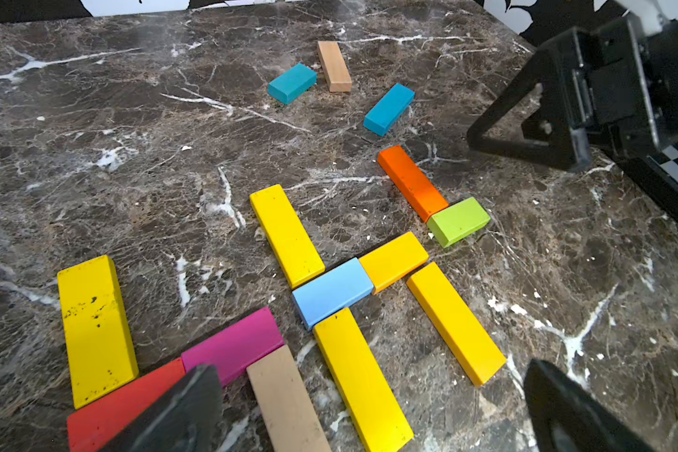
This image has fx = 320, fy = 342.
The approach-axis offset between the TCP and the pink bar located at (251,338) is 0.09 m.
In this image, the depth of the light blue bar located at (336,289) is roughly 0.25 m.
Laterally, the pink bar located at (251,338) lies away from the gripper tips by 0.08 m to the left.
